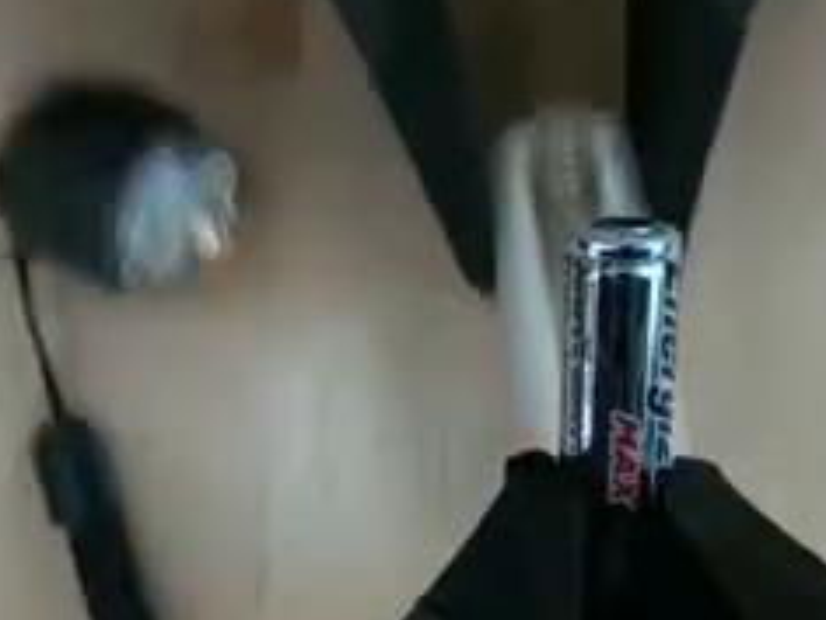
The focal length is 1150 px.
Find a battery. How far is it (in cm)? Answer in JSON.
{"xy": [624, 257], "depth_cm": 10.3}
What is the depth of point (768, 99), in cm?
17.5
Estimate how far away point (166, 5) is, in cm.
17.9
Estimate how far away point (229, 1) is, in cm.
17.9
